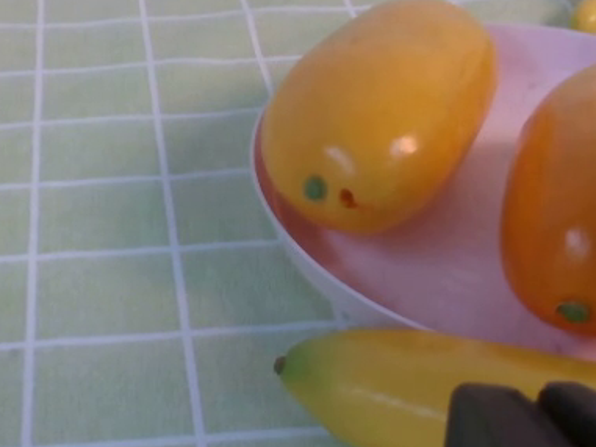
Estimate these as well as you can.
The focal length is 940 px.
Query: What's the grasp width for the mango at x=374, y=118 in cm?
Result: 5.8 cm
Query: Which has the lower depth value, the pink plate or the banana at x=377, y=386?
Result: The banana
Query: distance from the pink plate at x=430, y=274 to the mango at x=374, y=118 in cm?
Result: 6.0 cm
